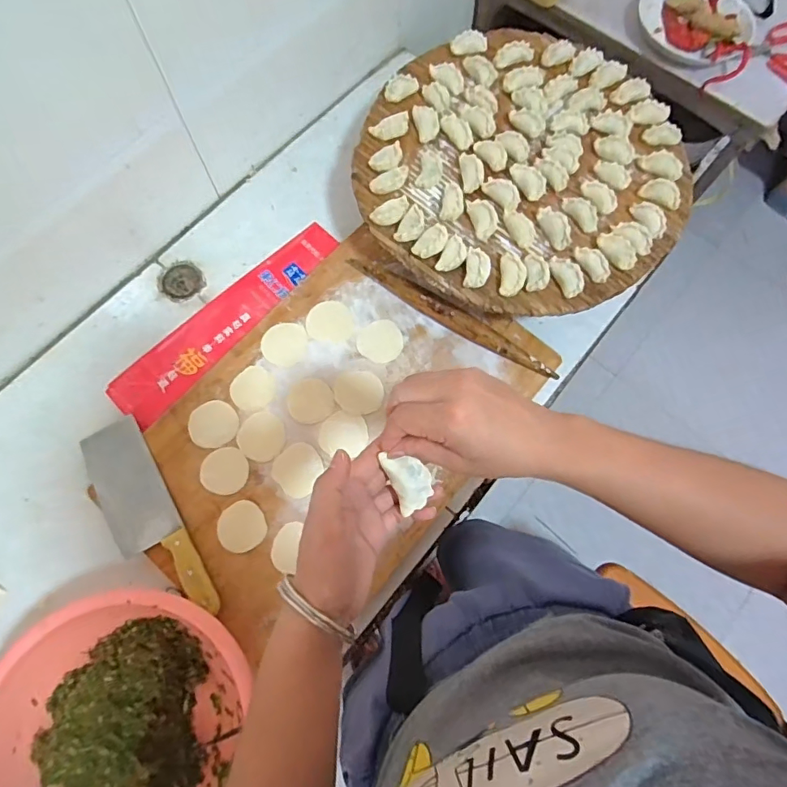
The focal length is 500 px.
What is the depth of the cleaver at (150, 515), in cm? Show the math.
Opposite edges: (123, 416), (217, 615)
Physical size ≈ 27.5 cm
Size in the image = √((217 - 123)² + (615 - 416)²) = 220 px
Distance = focal length · physical size / size in the image = 500 · 27.5 / 220 = 62.5 cm
